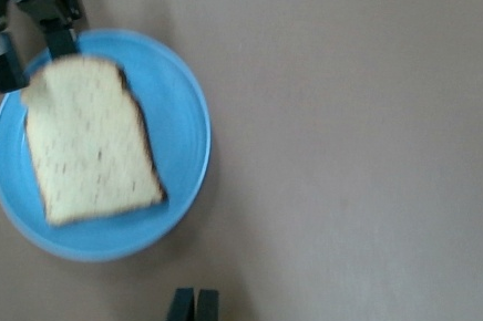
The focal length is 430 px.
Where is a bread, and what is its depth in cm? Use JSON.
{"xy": [84, 126], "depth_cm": 36.9}
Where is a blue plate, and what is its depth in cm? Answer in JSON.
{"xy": [165, 87], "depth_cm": 37.8}
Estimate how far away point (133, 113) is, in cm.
36.6
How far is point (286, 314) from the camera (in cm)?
35.3
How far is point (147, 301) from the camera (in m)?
0.37
